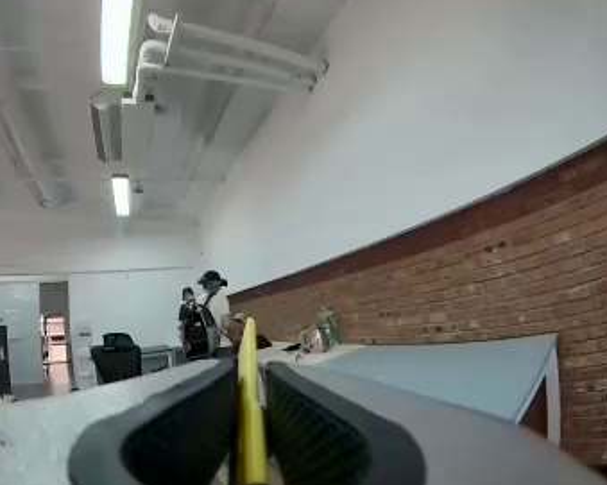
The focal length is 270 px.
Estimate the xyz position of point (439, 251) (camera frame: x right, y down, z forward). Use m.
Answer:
(0.742, 0.051, 1.453)

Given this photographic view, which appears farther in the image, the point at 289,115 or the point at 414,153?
the point at 289,115

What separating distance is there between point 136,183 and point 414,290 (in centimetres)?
323.2

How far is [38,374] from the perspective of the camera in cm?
299.2

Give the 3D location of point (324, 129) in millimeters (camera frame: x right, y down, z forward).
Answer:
(175, -825, 1928)

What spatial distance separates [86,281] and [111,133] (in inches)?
118.60

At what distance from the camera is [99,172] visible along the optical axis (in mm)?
3045

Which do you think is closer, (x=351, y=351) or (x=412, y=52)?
(x=412, y=52)

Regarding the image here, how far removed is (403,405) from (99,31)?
6.788 feet

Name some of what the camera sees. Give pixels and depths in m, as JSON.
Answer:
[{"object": "slim yellow utility knife", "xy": [247, 441], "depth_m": 0.085}]

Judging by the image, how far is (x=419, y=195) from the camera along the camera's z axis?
1385 mm

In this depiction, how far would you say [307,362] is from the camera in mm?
1715

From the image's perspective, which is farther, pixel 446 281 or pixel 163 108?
pixel 163 108

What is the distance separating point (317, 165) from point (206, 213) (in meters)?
2.990

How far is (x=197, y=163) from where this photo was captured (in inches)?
126.48

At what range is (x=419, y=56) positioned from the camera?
1253 mm

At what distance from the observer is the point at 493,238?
1.215 m

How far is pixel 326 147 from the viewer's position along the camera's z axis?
1.931 m
